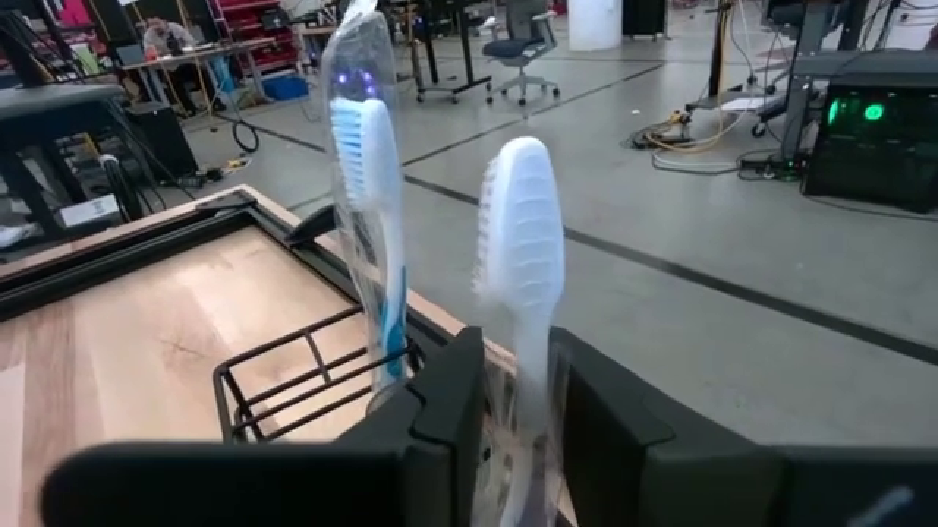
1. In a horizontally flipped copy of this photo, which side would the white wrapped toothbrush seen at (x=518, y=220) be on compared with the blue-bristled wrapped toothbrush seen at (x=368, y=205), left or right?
left
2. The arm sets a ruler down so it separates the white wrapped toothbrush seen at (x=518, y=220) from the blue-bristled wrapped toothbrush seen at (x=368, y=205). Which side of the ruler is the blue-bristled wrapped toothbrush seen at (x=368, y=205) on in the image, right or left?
left
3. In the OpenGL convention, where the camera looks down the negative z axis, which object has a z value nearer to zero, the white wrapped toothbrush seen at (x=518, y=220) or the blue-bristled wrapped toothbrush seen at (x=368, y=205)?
the white wrapped toothbrush
